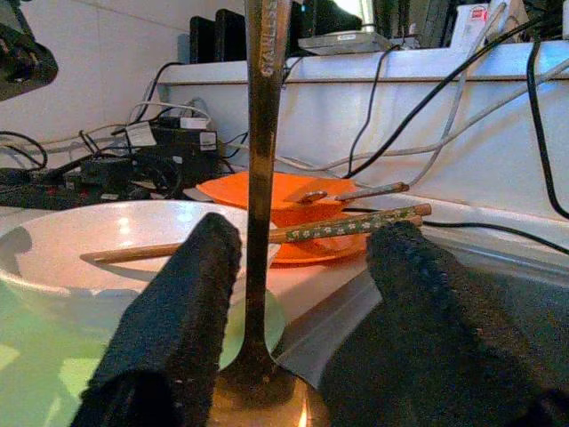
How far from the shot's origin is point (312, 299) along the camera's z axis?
29.7 centimetres

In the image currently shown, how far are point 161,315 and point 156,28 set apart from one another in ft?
2.866

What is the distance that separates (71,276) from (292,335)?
0.148 m

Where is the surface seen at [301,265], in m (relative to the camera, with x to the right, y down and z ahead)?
(0.019, 0.059, 0.362)

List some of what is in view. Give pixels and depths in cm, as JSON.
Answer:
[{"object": "white bowl", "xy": [108, 241], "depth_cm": 25.8}]

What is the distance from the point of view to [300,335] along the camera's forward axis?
9.62 inches

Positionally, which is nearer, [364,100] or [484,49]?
[484,49]

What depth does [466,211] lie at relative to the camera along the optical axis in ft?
1.548

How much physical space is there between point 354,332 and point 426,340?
212 millimetres

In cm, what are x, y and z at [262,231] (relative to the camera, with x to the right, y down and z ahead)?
(-0.6, 0.7, 9.9)

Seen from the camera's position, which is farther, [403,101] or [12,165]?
[12,165]

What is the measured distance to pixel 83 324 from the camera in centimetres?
17.0

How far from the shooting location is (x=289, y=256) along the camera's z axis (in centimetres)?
36.7

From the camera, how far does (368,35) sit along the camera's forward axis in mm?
468

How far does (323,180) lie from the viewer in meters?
0.486

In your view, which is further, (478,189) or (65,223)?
(478,189)

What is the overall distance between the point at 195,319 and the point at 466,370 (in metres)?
0.047

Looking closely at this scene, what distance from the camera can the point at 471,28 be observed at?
47.4 centimetres
